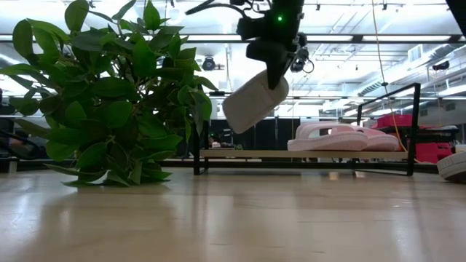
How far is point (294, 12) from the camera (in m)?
0.402
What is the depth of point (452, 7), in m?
0.404
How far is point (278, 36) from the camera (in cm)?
42.4
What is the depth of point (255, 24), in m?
0.428
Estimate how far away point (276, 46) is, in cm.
37.5
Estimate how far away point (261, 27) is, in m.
0.430
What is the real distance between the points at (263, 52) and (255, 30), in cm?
8.4
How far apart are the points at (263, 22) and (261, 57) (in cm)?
8.5
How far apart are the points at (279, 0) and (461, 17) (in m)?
0.304
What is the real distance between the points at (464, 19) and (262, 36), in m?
0.332
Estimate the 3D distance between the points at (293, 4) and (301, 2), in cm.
1.4
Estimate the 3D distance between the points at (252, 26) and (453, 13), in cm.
34.3
